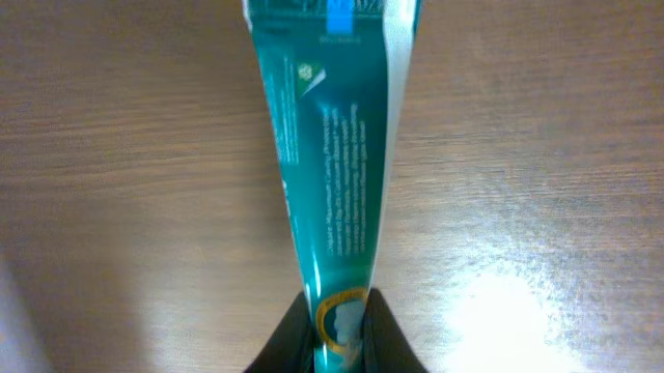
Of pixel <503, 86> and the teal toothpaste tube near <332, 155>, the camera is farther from pixel <503, 86>.
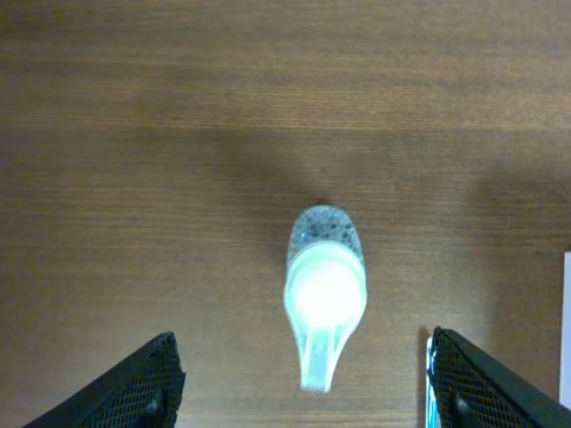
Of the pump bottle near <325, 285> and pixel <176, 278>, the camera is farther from pixel <176, 278>.
